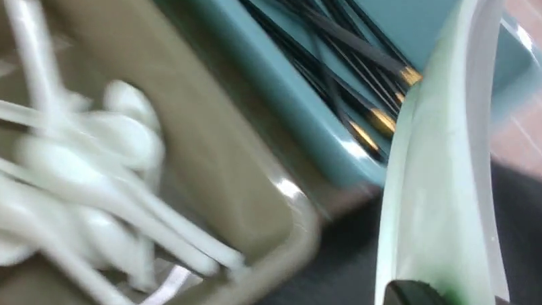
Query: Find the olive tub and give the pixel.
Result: (195, 121)
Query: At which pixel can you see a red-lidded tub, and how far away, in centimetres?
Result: No red-lidded tub in view, so I can't say.
